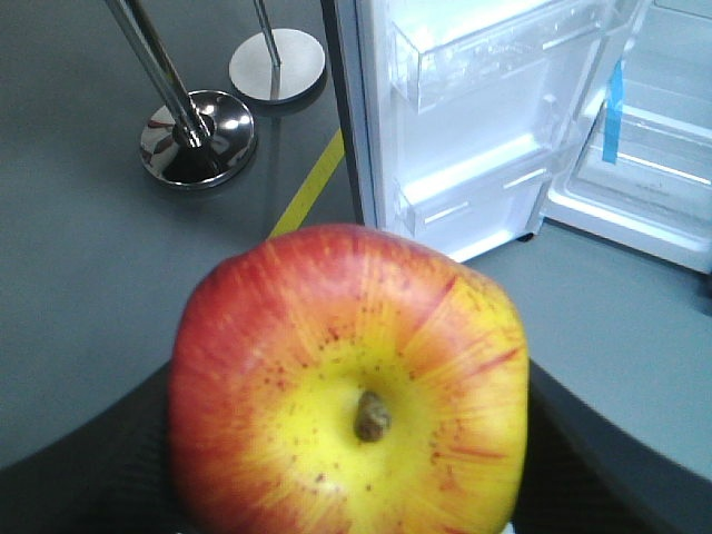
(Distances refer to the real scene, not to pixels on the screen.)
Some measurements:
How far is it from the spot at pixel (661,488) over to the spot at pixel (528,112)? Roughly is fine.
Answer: About 81 centimetres apart.
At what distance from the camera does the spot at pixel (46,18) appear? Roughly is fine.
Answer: Maybe 183 centimetres.
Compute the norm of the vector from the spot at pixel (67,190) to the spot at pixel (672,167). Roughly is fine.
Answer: It comes to 140 centimetres.
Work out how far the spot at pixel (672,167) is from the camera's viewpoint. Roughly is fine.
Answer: Approximately 100 centimetres.
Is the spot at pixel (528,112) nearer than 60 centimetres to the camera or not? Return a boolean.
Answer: False
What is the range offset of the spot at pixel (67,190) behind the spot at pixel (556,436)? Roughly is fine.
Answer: Something like 136 centimetres.
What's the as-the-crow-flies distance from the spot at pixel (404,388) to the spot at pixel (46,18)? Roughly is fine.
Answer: 216 centimetres
